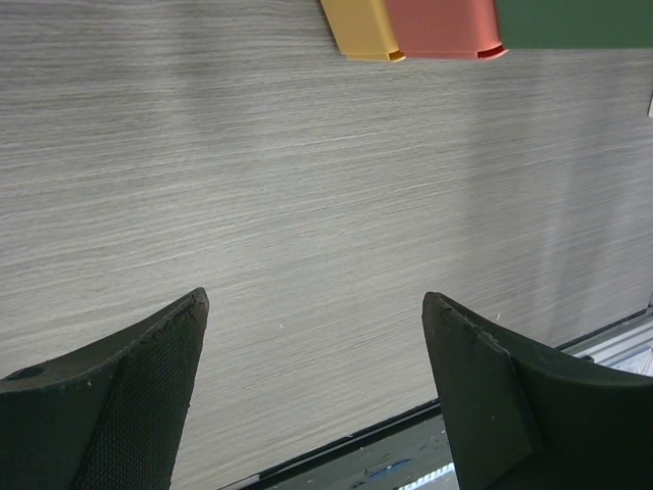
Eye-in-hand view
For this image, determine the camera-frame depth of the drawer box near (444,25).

The drawer box near (444,25) appears at a camera distance of 18.2 centimeters.

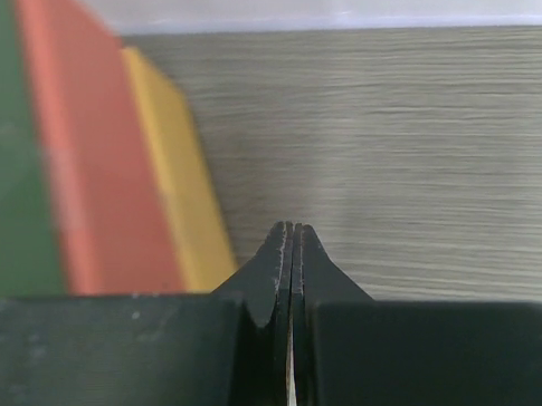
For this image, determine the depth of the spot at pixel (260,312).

The spot at pixel (260,312) appears at a camera distance of 7.6 centimeters.

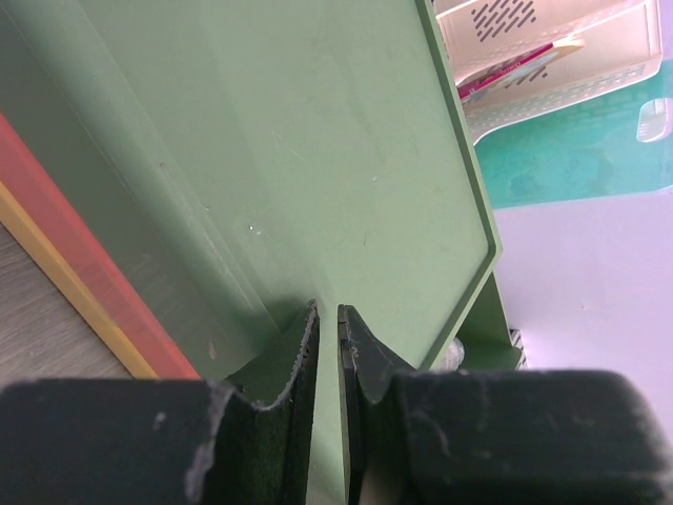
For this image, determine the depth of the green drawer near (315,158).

The green drawer near (315,158) appears at a camera distance of 16.0 centimeters.

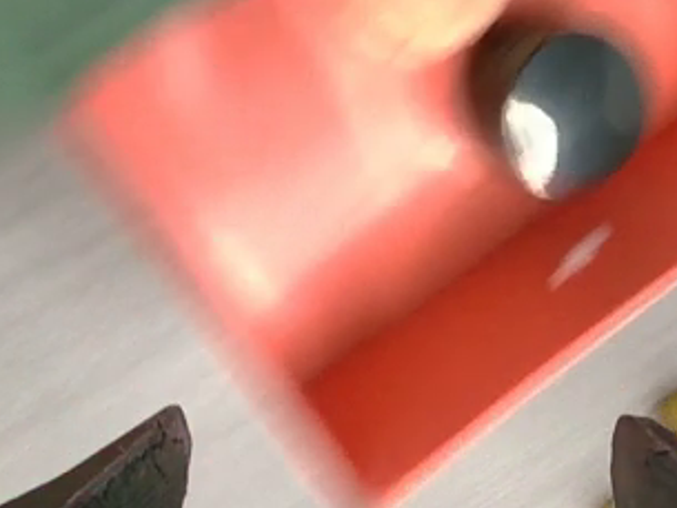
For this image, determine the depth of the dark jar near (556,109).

The dark jar near (556,109) appears at a camera distance of 22.9 centimeters.

